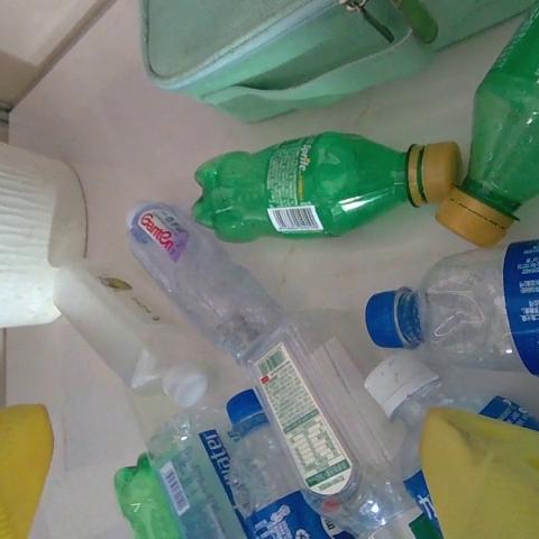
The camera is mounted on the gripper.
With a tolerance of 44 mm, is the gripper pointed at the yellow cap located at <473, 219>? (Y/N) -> N
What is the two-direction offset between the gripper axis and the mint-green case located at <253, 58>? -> Shift 9 mm right and 67 mm up.
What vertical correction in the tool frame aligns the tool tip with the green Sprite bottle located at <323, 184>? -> Move 8 mm up.
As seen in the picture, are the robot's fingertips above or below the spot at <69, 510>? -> In the picture, the robot's fingertips are above the spot at <69, 510>.
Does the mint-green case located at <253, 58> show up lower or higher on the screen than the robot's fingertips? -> The mint-green case located at <253, 58> is higher in the frame.
